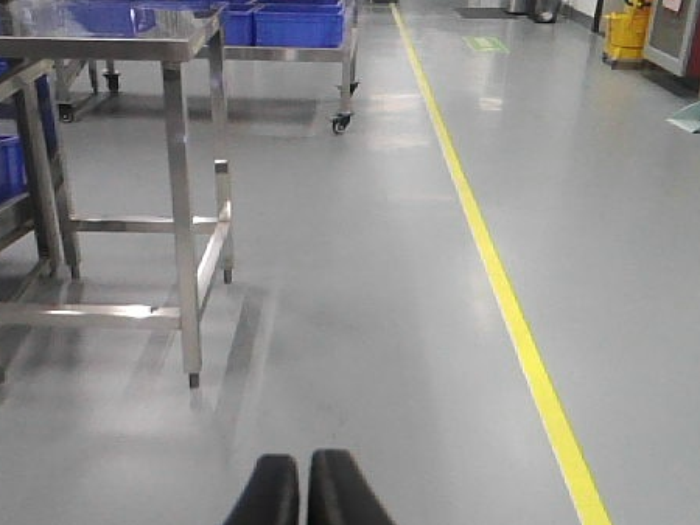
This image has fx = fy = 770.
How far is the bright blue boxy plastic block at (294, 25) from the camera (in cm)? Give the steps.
Real size ≈ 41.4 cm
Edge pixels: (255, 24), (342, 27)
Size in pixels = √((342 - 255)² + (27 - 24)²) = 87 px
Distance from the camera = focal length × real size / size in pixels = 770 × 41.4 / 87 = 366.4 cm
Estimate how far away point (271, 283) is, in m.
2.283
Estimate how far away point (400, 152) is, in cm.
346.0
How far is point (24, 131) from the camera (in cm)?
205.7
